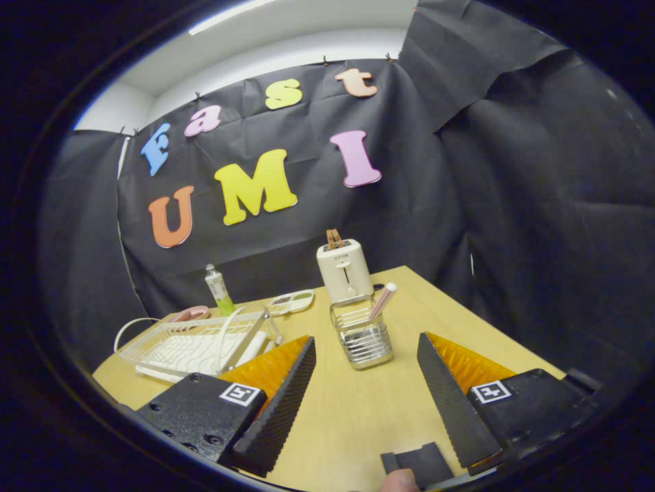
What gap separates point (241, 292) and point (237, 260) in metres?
0.17

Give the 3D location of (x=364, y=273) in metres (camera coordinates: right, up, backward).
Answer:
(0.094, -0.081, -0.555)

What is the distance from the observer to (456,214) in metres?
0.85

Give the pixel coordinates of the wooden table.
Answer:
[348,416]

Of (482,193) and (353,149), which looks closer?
(482,193)

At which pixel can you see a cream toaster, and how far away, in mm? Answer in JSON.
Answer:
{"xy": [344, 271], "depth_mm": 551}

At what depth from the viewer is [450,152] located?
764mm

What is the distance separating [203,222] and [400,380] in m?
1.00

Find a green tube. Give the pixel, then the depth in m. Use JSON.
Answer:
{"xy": [219, 290], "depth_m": 0.658}

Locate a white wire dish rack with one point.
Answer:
(188, 346)

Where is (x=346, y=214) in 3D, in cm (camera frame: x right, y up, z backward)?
(7.7, 14.8, -88.7)

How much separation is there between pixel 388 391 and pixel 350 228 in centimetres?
74.6

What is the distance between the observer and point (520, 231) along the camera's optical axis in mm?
481

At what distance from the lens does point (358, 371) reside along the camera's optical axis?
0.857ft

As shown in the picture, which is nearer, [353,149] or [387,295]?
[387,295]

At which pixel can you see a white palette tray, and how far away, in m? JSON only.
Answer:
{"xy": [292, 301], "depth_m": 0.687}

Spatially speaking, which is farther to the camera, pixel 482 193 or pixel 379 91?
pixel 379 91

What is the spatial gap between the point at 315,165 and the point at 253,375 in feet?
2.97

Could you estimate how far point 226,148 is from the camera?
0.86 metres

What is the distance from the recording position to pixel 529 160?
34.8 centimetres

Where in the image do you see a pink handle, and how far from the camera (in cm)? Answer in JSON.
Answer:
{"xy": [382, 301], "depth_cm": 25.5}

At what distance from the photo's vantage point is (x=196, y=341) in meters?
0.46

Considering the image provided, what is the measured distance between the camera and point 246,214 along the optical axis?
34.93 inches
